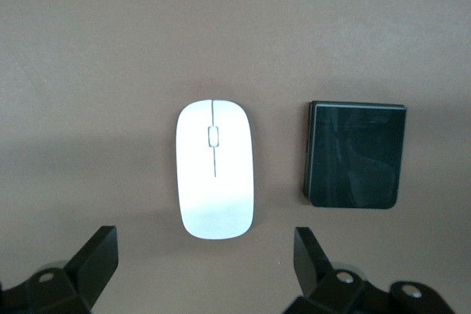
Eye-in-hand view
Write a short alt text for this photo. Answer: Two small items lie side by side on a plain surface, with a robot gripper's fingers below them.
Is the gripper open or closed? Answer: Open
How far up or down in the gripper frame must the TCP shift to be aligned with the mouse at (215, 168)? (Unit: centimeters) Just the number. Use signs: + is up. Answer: 3.1
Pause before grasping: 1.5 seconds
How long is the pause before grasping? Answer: 1.5 seconds
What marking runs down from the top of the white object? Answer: A thin dark line runs down its middle from the top edge, passing the scroll wheel.
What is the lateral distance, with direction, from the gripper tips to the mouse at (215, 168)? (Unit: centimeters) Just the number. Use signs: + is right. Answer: 0.4
